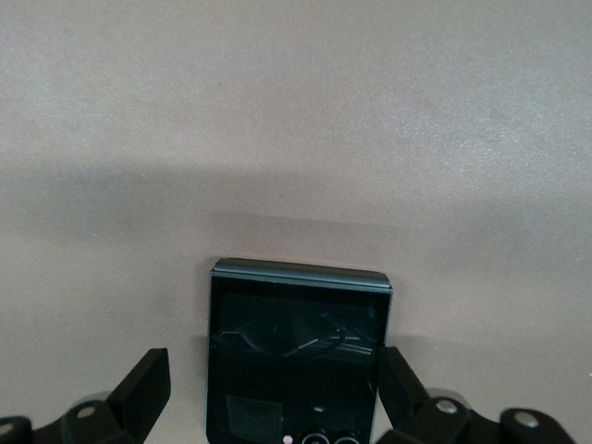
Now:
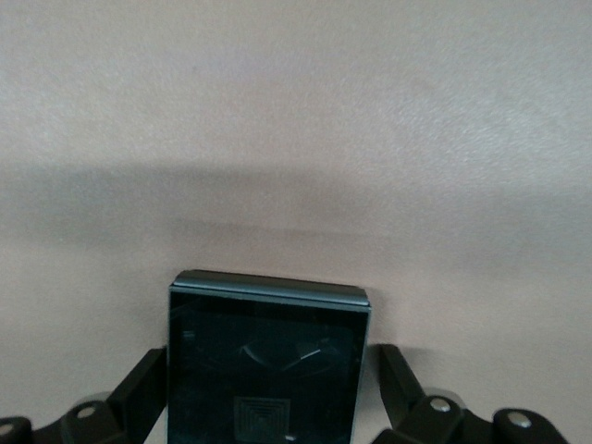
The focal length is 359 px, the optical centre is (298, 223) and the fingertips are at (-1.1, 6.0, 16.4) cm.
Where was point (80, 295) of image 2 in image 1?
[110, 285]
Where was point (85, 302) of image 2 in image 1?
[114, 292]
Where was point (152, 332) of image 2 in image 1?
[174, 320]
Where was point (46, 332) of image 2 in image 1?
[78, 318]
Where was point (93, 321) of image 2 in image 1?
[121, 309]
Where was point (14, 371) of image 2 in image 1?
[48, 352]
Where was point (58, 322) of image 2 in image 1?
[89, 309]
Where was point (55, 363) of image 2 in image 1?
[85, 346]
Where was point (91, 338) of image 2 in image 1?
[118, 324]
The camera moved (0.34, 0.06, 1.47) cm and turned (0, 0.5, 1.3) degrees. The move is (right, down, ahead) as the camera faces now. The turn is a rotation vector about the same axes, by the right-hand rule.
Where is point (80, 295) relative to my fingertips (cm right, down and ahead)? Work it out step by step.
In image 1: (110, 285)
Lens distortion: small
Corrected for the turn = (110, 285) rotated by (0, -0.5, -1.3) degrees = (107, 290)
Parallax in x = 107 - 80 = 27 px
Pixels from centre = 107 - 298 = -191 px
Depth = (focal length * move right - pixels from centre * move ahead) / parallax = (359 * 0.34 - (-191) * 1.47) / 27 = (122.06 - (-280.77)) / 27 = 402.83 / 27 = 14.9 cm
Right of the camera = (x - centre x) * depth / focal length = (80 - 298) * 14.9 / 359 = -9.0 cm
Down from the camera = (y - centre y) * depth / focal length = (295 - 223) * 14.9 / 359 = 3.0 cm
Offset = (right, down, depth) - fingertips = (-9.0, 3.0, 14.9) - (-1.1, 6.0, 16.4) = (-7.9, -3.0, -1.5) cm
If I closed now, would that point be between the fingertips? no
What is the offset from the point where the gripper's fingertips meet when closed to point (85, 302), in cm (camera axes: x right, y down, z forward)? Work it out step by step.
In image 1: (114, 292)
Lens distortion: small
Corrected for the turn = (114, 292) rotated by (0, -0.5, -1.3) degrees = (112, 297)
Parallax in x = 112 - 85 = 27 px
Pixels from centre = 112 - 298 = -186 px
Depth = (focal length * move right - pixels from centre * move ahead) / parallax = (359 * 0.34 - (-186) * 1.47) / 27 = (122.06 - (-273.42)) / 27 = 395.48 / 27 = 14.6 cm
Right of the camera = (x - centre x) * depth / focal length = (85 - 298) * 14.6 / 359 = -8.7 cm
Down from the camera = (y - centre y) * depth / focal length = (302 - 223) * 14.6 / 359 = 3.2 cm
Offset = (right, down, depth) - fingertips = (-8.7, 3.2, 14.6) - (-1.1, 6.0, 16.4) = (-7.6, -2.8, -1.8) cm
If I closed now, would that point be between the fingertips? no
